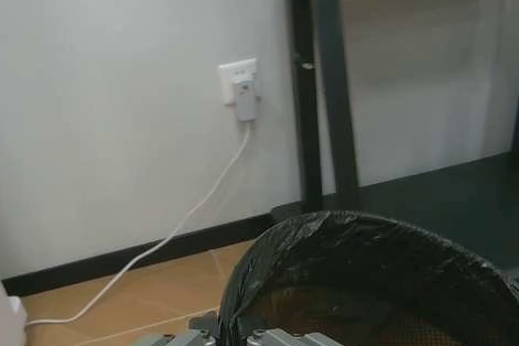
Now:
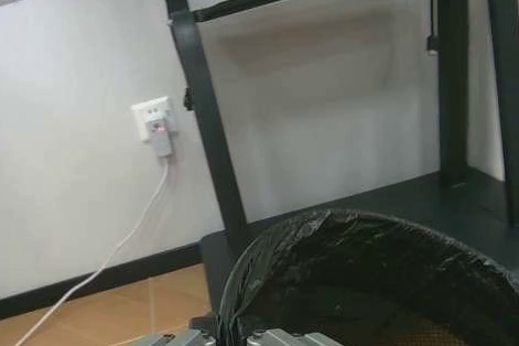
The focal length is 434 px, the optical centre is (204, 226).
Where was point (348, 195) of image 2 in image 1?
[413, 174]
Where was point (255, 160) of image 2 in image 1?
hidden
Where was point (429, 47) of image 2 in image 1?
out of view
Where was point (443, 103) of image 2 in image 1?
out of view
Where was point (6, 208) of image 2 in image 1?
[73, 168]
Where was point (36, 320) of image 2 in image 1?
[100, 288]
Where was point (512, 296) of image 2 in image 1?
on the gripper
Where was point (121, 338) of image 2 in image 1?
[200, 307]
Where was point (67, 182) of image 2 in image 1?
[142, 143]
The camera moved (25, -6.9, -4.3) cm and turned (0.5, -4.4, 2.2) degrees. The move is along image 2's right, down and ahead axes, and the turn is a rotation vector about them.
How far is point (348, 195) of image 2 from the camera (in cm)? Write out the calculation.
Same point in image 1: (413, 174)
Lens distortion: small
With the camera's turn undone = (413, 174) rotated by (-0.5, 4.4, -2.2) degrees = (453, 167)
Shift in x = 453 − 348 = 105 px
Pixels from centre = 453 − 204 = 249 px
Depth = (focal length × move right − pixels from centre × move ahead) / shift = (434 × 25 − 249 × (-4.3)) / 105 = (10850 − (-1070.7)) / 105 = 11920.7 / 105 = 113.5 cm
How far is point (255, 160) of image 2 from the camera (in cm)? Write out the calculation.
Same point in image 1: hidden, so can't triangulate
Depth by eye ≈ 105.3 cm
